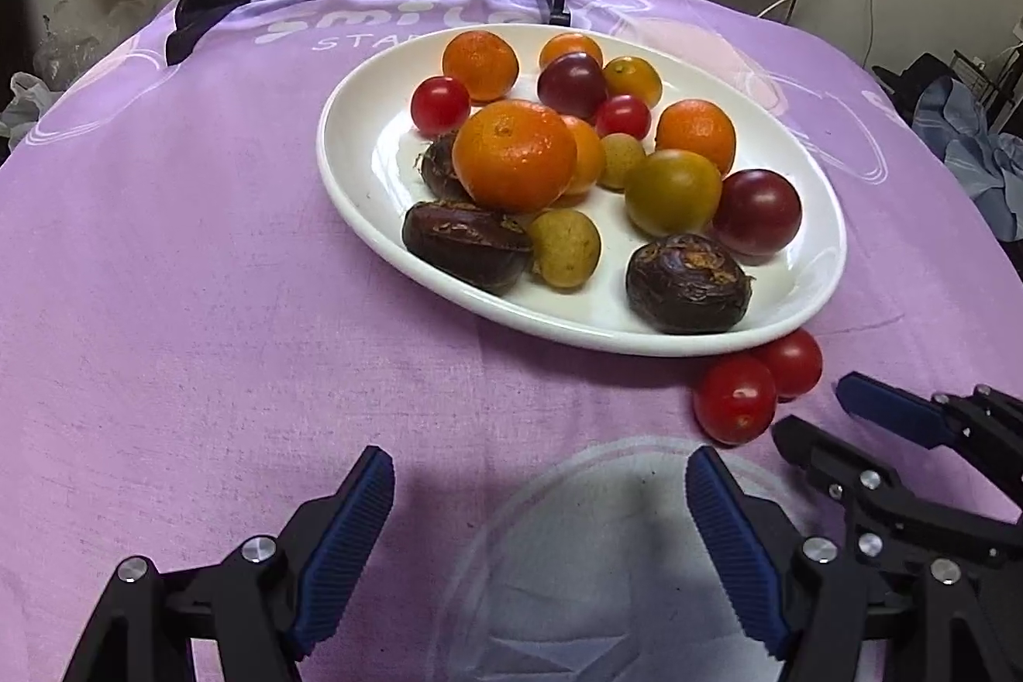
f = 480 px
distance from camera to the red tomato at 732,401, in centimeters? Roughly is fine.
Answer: roughly 14 cm
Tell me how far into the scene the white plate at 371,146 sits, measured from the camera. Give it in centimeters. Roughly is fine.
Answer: roughly 20 cm
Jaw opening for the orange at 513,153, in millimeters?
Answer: roughly 43 mm
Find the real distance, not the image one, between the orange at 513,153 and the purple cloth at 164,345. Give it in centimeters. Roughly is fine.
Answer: roughly 15 cm
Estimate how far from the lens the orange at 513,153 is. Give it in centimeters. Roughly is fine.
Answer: roughly 15 cm
